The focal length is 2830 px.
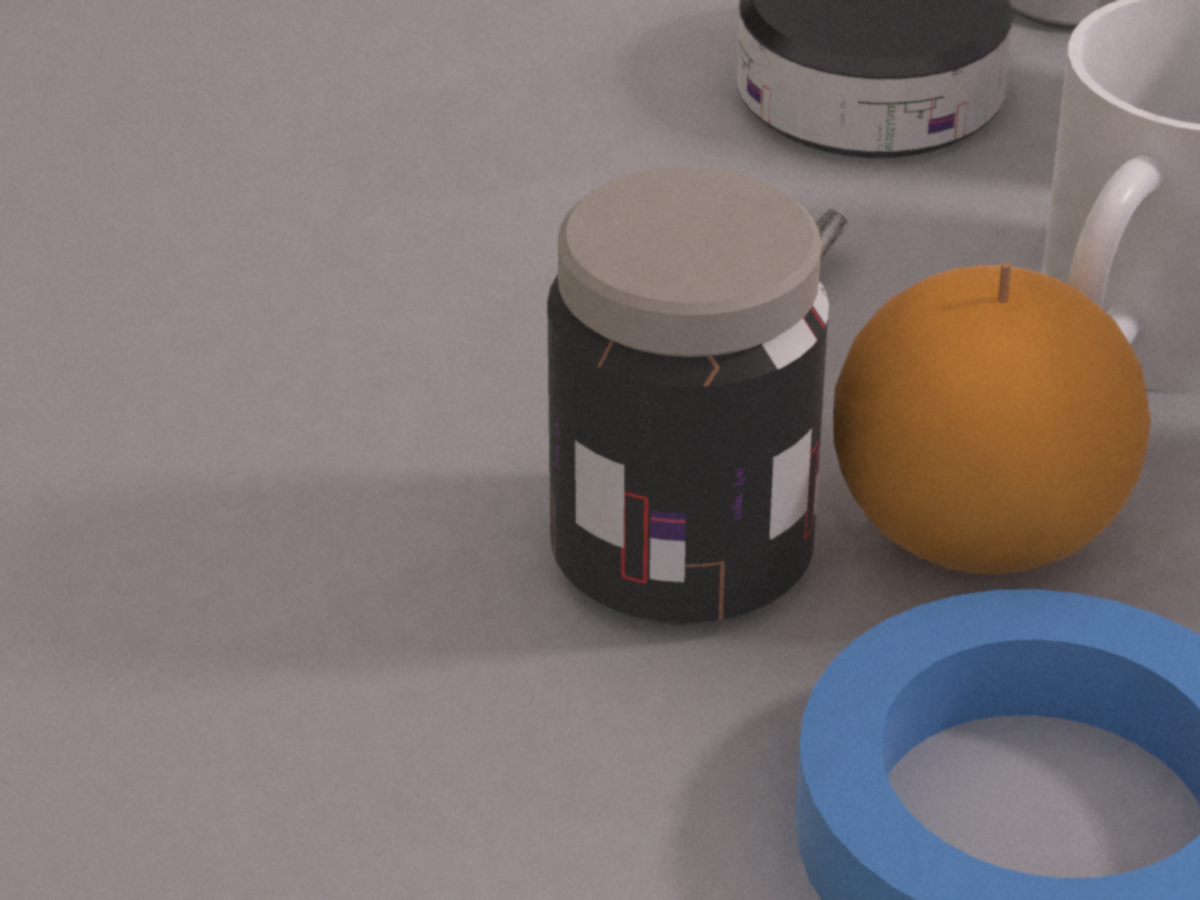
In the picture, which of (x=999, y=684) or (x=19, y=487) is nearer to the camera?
(x=999, y=684)

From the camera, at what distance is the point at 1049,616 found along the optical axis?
66.5cm

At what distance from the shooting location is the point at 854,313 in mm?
805

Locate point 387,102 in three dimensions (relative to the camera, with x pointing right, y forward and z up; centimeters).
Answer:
(-6.7, 89.7, 11.0)

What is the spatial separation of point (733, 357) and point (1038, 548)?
9.5 centimetres

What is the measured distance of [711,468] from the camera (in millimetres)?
661

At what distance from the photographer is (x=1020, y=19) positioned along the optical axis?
93.9cm

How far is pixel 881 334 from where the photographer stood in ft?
2.263

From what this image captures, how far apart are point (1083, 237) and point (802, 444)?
103mm

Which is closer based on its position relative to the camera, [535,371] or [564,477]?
[564,477]

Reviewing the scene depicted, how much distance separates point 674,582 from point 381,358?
0.470 feet

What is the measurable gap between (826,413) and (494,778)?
0.541 feet

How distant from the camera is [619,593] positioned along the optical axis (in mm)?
690

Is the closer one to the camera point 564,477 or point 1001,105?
point 564,477

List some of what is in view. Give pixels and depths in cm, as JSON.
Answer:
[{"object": "can", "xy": [874, 71], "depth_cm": 84.9}, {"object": "jar", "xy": [685, 394], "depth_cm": 64.8}]

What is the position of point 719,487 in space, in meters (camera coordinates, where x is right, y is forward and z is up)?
(0.028, 0.665, -0.009)

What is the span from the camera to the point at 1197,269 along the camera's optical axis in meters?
0.750

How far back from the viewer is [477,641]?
0.694 meters
